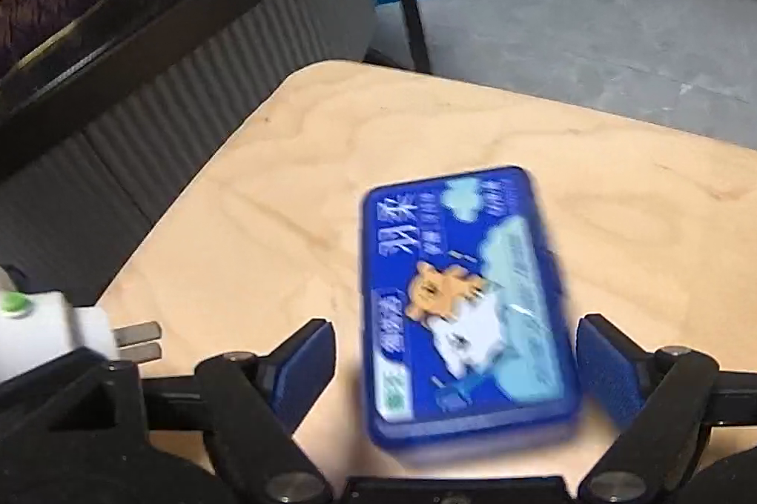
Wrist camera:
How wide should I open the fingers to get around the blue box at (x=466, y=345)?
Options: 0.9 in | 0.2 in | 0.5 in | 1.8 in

1.8 in

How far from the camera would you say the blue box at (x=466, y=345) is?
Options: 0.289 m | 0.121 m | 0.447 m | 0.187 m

0.121 m

